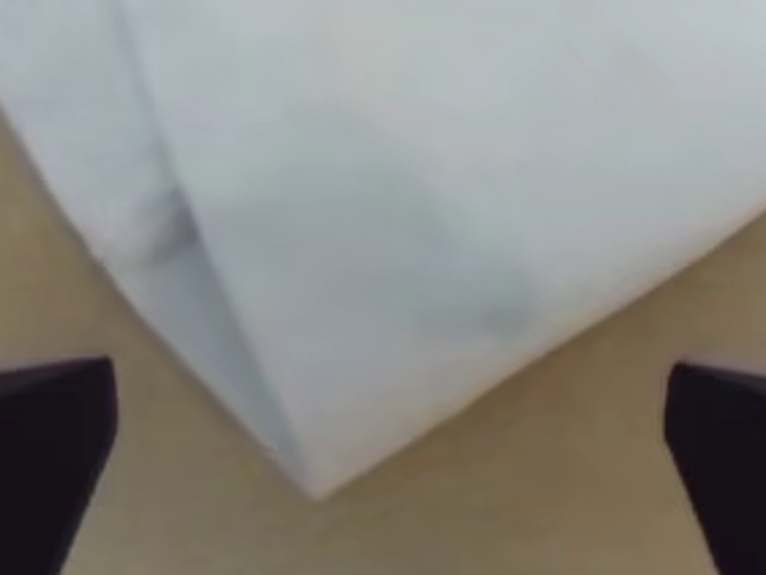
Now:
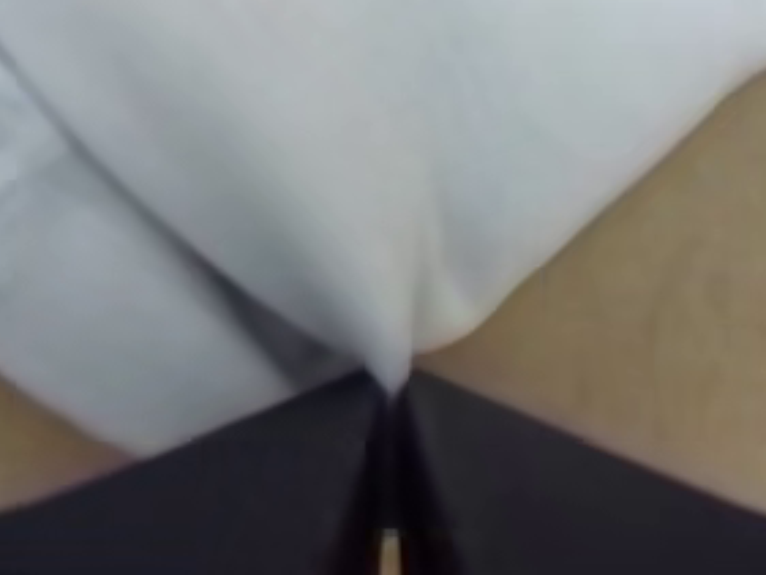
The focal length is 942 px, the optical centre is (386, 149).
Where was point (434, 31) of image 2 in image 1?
[679, 64]
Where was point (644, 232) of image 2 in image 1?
out of view
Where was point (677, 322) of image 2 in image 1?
out of view
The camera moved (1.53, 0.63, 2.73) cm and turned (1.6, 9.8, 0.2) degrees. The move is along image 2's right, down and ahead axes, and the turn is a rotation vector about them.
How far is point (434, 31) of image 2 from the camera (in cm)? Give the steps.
Same point in image 1: (679, 64)
Lens distortion: too large to triangulate
Estimated depth ≈ 12.7 cm
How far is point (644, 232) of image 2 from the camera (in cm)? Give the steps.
Same point in image 1: out of view, so can't triangulate
Estimated depth ≈ 13.8 cm
